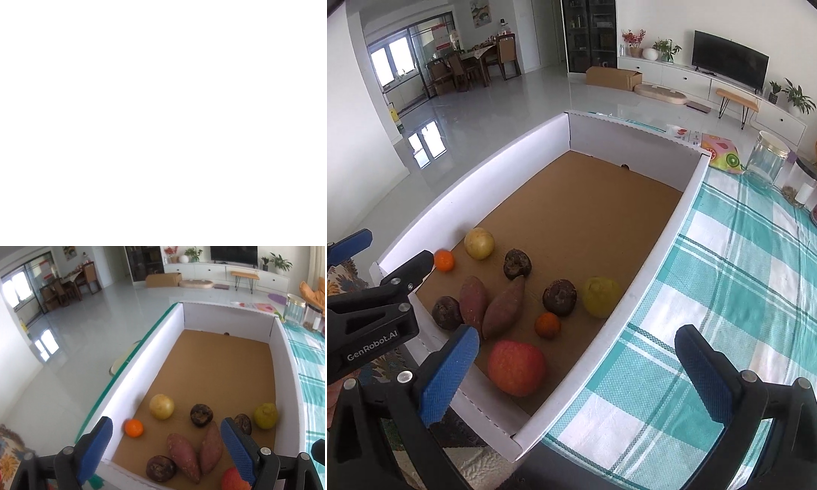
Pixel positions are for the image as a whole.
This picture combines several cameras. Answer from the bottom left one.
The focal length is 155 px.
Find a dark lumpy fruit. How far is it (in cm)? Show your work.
Location: (201, 415)
Opposite edges: (192, 422), (209, 407)
Span in the image = sqrt((209 - 192)^2 + (422 - 407)^2) = 23 px
Real span: about 4.1 cm
Distance = focal length * real span / span in the image = 155 * 4.1 / 23 = 27.6 cm
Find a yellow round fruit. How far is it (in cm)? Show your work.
Location: (161, 410)
Opposite edges: (149, 401), (173, 413)
Span in the image = sqrt((173 - 149)^2 + (413 - 401)^2) = 27 px
Real span: about 4.7 cm
Distance = focal length * real span / span in the image = 155 * 4.7 / 27 = 27.0 cm
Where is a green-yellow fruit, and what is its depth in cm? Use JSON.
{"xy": [265, 415], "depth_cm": 22.1}
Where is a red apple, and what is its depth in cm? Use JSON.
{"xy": [232, 485], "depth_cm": 15.5}
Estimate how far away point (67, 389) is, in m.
1.216
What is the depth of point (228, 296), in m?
1.920
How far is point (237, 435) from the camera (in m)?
0.082
